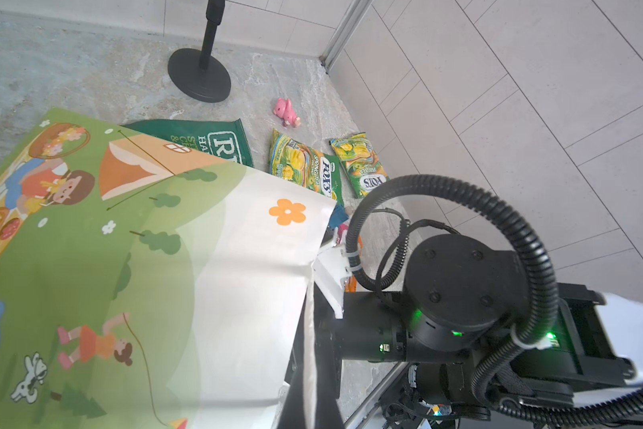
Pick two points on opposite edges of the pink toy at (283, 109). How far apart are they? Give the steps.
Real span: about 6.0 cm
Opposite edges: (278, 100), (292, 125)
Span in the image = sqrt((292 - 278)^2 + (125 - 100)^2) = 29 px
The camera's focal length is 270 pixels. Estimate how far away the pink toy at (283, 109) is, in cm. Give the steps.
Distance from the camera = focal length * real span / span in the image = 270 * 6.0 / 29 = 55.9 cm
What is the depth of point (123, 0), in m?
0.47
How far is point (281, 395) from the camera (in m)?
0.14
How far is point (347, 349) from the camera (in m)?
0.23
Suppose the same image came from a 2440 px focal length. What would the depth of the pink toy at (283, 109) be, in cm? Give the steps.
Distance from the camera = focal length * real span / span in the image = 2440 * 6.0 / 29 = 504.8 cm
